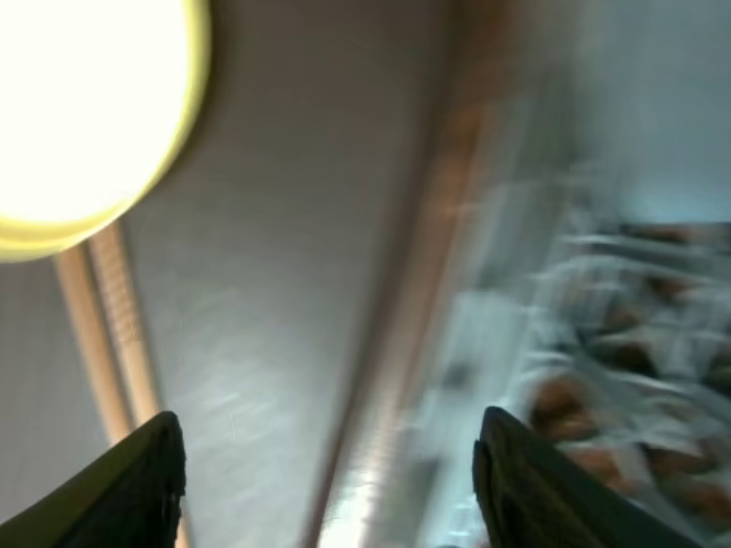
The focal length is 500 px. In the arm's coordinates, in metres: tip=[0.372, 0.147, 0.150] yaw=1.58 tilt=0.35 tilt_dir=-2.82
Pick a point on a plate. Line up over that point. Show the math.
Plate: at (23, 105)
Where the gripper would land: (358, 310)
Gap right in the image ≈ -0.175 m
Gap up in the image ≈ 0.105 m
Image right, in the arm's axes = (cos(yaw), sin(yaw)) = (cos(1.58), sin(1.58)) = (-0.009, 1.000)
Image up, in the arm's axes = (-sin(yaw), cos(yaw)) = (-1.000, -0.009)
Move = gap right × image right + gap up × image up = -0.175 × (-0.009, 1.000) + 0.105 × (-1.000, -0.009) = (-0.103, -0.176) m
New position = tip + move = (0.372, 0.147) + (-0.103, -0.176) = (0.269, -0.029) m
Length of the move = √((-0.103)² + (-0.176)²) = 0.204 m
Lined up already (within 0.02 m)? 0.204 ≥ 0.02, so no
